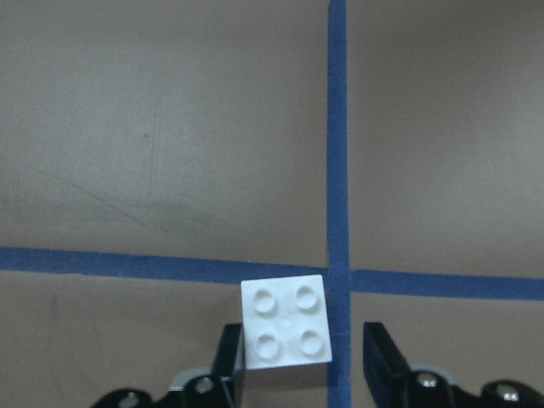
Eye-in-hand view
Could you tell me whether the block @ (284, 309) would fit into a gap 7.9 centimetres wide? (Y/N) -> Y.
At what distance from the camera does the block @ (284, 309) appear, in cm? -> 15.1 centimetres.
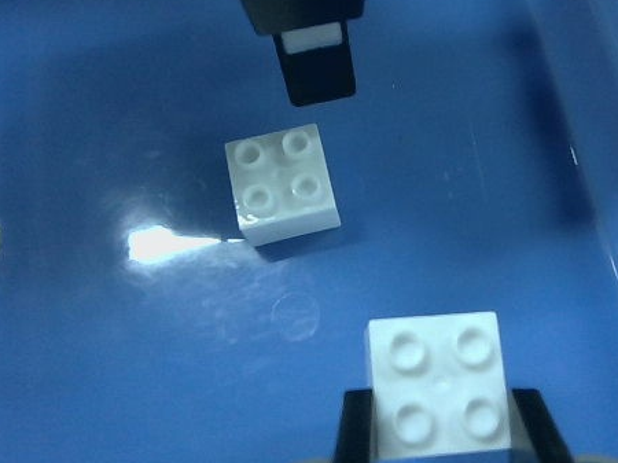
At what distance from the camera does the block @ (438, 384) appear, in cm? -> 15.1 centimetres.
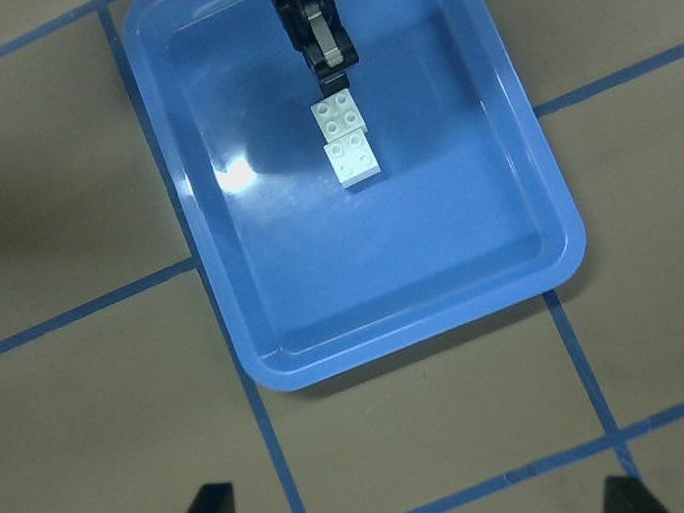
At what distance from the camera does the block @ (351, 158) appear, in cm? -> 45.8 centimetres.
